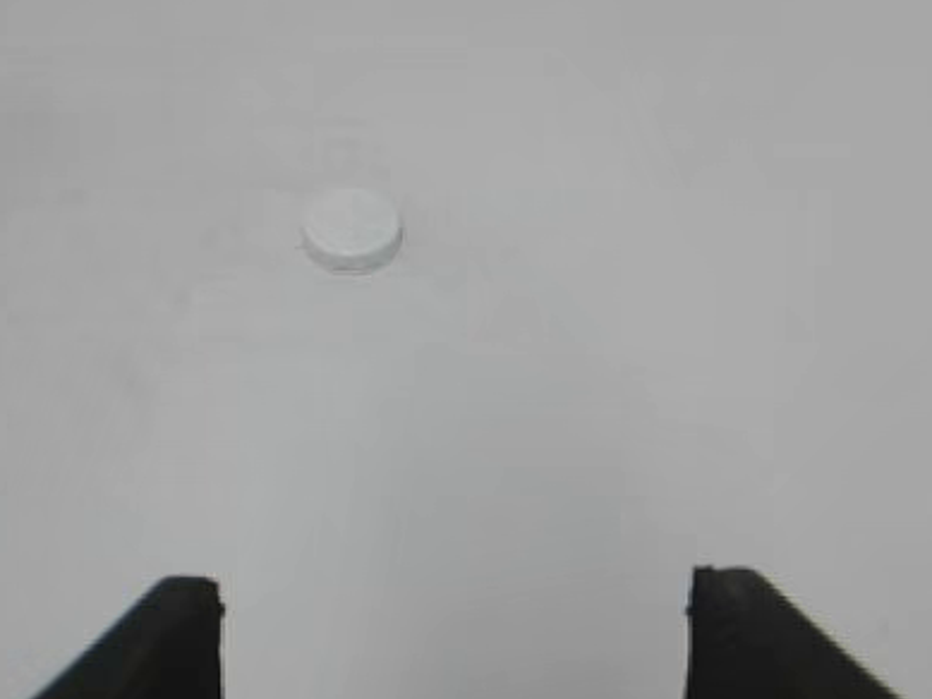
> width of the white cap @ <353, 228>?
1.5 inches
